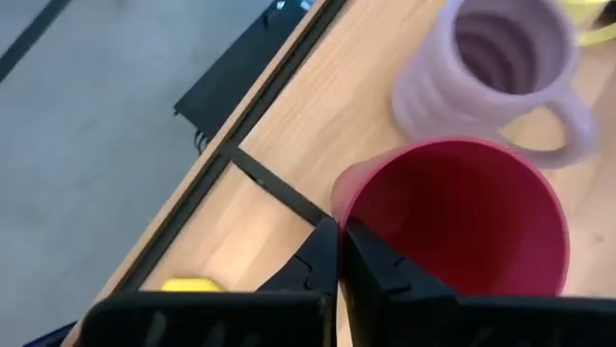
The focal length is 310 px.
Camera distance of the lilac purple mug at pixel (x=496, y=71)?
23 centimetres
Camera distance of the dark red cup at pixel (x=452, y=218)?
15 centimetres
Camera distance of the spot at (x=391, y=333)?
6 centimetres
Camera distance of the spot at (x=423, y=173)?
15 centimetres
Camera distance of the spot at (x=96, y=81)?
127 centimetres
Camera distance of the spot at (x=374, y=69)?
29 centimetres
